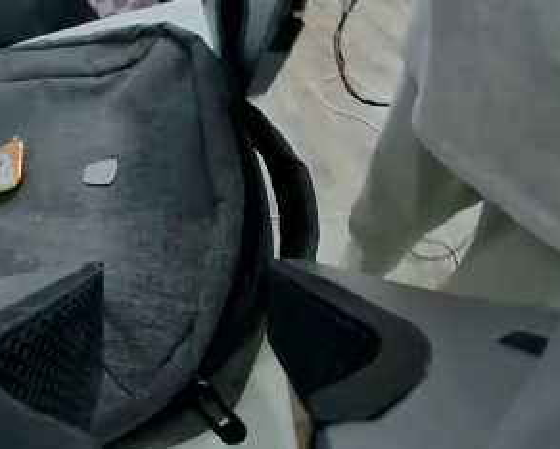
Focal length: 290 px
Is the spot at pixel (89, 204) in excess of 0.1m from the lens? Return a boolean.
true
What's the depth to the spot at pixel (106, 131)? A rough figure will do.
0.16m
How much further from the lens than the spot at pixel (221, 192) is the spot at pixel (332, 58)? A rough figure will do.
1.39m
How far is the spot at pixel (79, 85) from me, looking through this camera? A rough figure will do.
0.16m
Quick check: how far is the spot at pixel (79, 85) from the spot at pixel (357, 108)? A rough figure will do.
1.35m
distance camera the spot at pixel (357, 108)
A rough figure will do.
1.33m
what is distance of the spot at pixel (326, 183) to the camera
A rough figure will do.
1.13m
